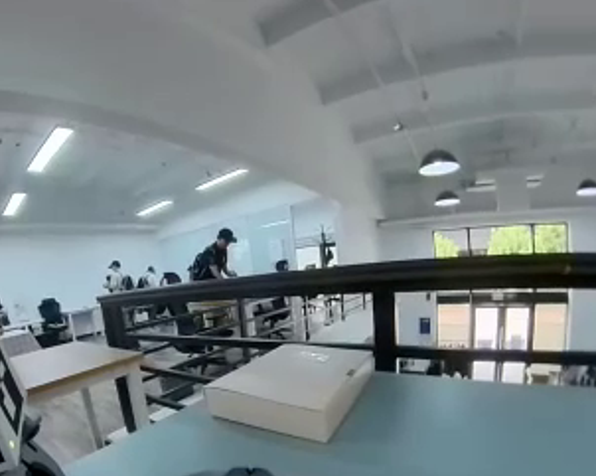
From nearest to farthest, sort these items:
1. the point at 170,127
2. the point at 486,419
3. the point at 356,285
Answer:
the point at 486,419
the point at 356,285
the point at 170,127

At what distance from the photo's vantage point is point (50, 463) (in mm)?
157

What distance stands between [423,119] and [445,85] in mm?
812

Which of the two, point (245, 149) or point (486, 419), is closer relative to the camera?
point (486, 419)

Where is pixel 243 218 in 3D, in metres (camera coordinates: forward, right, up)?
(5.575, -0.988, 0.383)

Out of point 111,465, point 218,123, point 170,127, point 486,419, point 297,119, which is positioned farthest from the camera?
point 297,119

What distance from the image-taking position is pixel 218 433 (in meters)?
0.403

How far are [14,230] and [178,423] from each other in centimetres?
664.3

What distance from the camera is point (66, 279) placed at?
510.2 centimetres

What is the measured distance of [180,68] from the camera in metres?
2.268

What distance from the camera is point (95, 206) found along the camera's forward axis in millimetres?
5552

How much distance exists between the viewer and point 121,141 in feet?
14.343

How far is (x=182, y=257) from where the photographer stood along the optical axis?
5.900m

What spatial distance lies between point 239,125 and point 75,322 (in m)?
5.389

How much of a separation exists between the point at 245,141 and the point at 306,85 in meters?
2.040

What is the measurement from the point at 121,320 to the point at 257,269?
4.016 metres

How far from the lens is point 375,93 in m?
4.574

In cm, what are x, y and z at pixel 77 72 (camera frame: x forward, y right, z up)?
(149.4, -123.4, 108.6)

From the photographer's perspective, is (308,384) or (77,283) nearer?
(308,384)

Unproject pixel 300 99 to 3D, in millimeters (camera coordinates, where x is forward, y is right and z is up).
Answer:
(4147, 70, 1884)

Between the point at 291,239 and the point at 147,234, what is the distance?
3575 mm

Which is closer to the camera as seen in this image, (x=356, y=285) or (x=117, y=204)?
(x=356, y=285)

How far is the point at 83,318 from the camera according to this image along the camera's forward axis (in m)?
5.222
